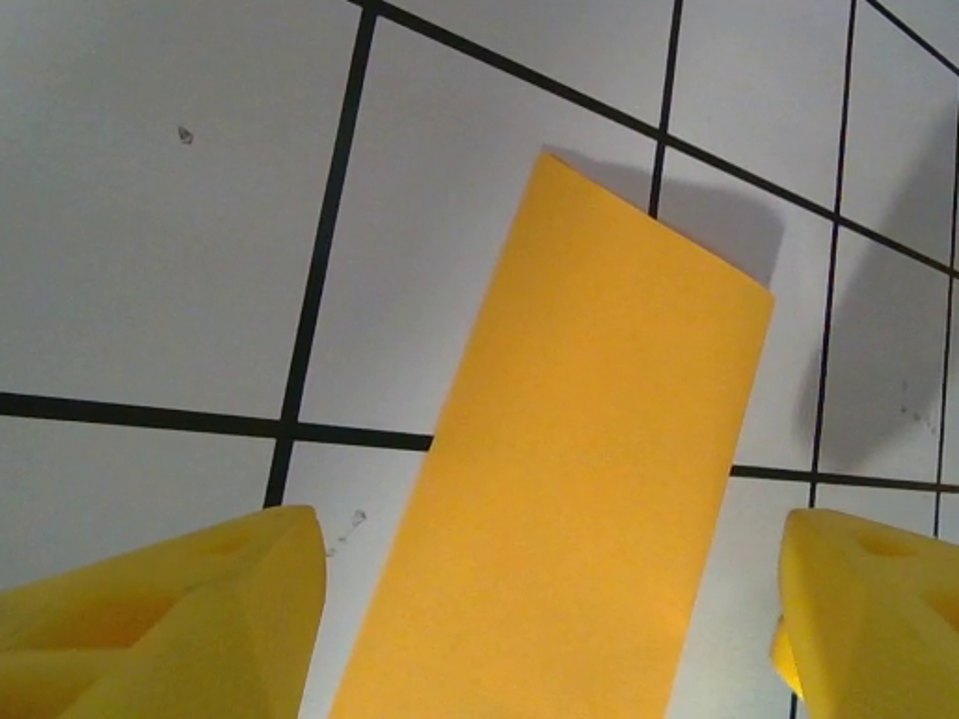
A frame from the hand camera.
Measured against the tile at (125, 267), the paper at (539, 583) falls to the right in the image.
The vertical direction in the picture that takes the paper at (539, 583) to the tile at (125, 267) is up.
